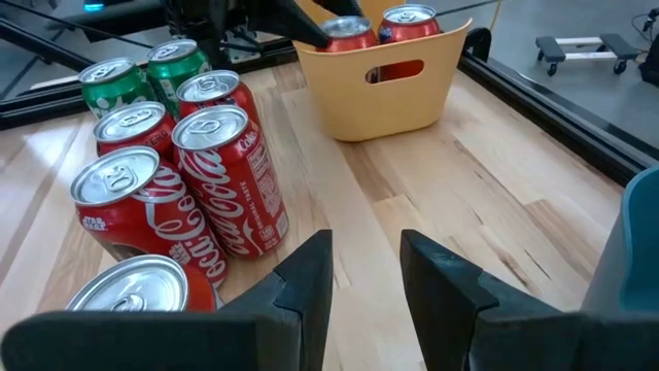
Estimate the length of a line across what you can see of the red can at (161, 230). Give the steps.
Actual size ≈ 12.8 cm
Edge pixels: (93, 162), (217, 286)
Size in pixels = sqrt((217 - 93)^2 + (286 - 162)^2) = 175 px
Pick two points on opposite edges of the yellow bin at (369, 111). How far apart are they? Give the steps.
Actual size ≈ 15.3 cm
Edge pixels: (313, 93), (453, 75)
Size in pixels = sqrt((453 - 313)^2 + (93 - 75)^2) = 141 px
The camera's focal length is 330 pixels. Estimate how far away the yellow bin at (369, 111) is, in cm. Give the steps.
Depth = focal length * actual size / size in pixels = 330 * 15.3 / 141 = 35.8 cm
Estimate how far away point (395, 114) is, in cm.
37.7
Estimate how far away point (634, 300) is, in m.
0.228
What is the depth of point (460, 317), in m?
0.069
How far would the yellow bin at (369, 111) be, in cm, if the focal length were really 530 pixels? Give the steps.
Depth = focal length * actual size / size in pixels = 530 * 15.3 / 141 = 57.5 cm
